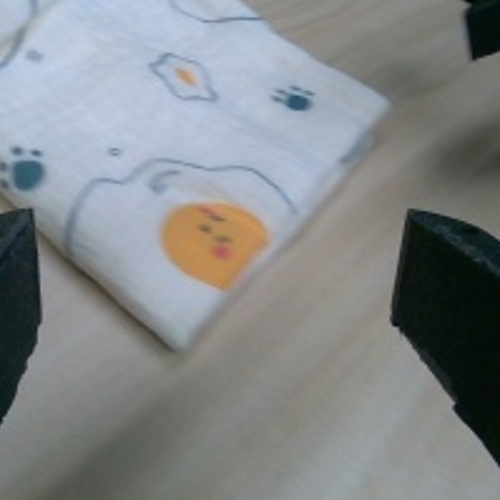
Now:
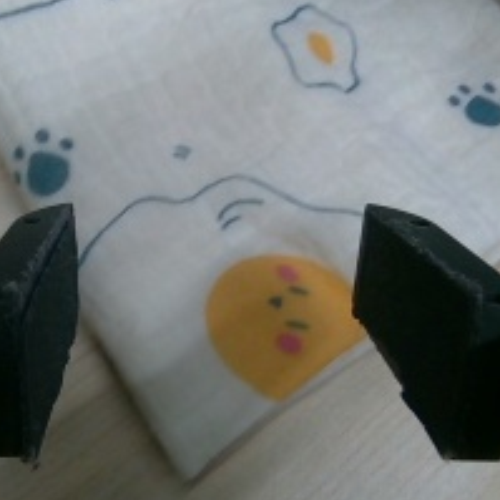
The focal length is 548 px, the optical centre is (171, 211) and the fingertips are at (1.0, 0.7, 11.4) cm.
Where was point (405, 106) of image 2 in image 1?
[250, 106]
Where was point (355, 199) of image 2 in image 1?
[236, 159]
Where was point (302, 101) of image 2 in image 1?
[184, 109]
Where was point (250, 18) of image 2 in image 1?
[135, 63]
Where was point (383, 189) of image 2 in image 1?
[251, 151]
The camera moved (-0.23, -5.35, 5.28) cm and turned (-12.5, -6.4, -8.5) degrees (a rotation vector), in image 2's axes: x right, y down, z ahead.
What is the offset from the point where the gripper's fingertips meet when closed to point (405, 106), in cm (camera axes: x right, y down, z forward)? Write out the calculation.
Same point in image 1: (250, 106)
Lens distortion: small
Corrected for the turn = (250, 106) rotated by (12.5, 6.4, 8.5) degrees = (347, -10)
Shift in y = -10 − 106 = -116 px
Pixels from centre = -10 − 211 = -221 px
Depth = (focal length × move down − pixels from centre × move ahead) ÷ shift = (548 × (-5.35) − (-221) × 5.28) ÷ (-116) = (-2931.8 − (-1166.88)) ÷ (-116) = -1764.92 ÷ (-116) = 15.2 cm
Right of the camera = (x − centre x) × depth ÷ focal length = (405 − 171) × 15.2 ÷ 548 = 6.5 cm
Down from the camera = (y − centre y) × depth ÷ focal length = (106 − 211) × 15.2 ÷ 548 = -2.9 cm
Offset = (right, down, depth) − fingertips = (6.5, -2.9, 15.2) − (1.0, 0.7, 11.4) = (5.5, -3.6, 3.8) cm
Between the fingers? no
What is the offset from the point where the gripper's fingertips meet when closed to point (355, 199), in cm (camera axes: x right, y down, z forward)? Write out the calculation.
Same point in image 1: (236, 159)
Lens distortion: small
Corrected for the turn = (236, 159) rotated by (12.5, 6.4, 8.5) degrees = (320, 48)
Shift in y = 48 − 199 = -151 px
Pixels from centre = 48 − 211 = -163 px
Depth = (focal length × move down − pixels from centre × move ahead) ÷ shift = (548 × (-5.35) − (-163) × 5.28) ÷ (-151) = (-2931.8 − (-860.64)) ÷ (-151) = -2071.16 ÷ (-151) = 13.7 cm
Right of the camera = (x − centre x) × depth ÷ focal length = (355 − 171) × 13.7 ÷ 548 = 4.6 cm
Down from the camera = (y − centre y) × depth ÷ focal length = (199 − 211) × 13.7 ÷ 548 = -0.3 cm
Offset = (right, down, depth) − fingertips = (4.6, -0.3, 13.7) − (1.0, 0.7, 11.4) = (3.6, -1.0, 2.3) cm
Between the fingers? no
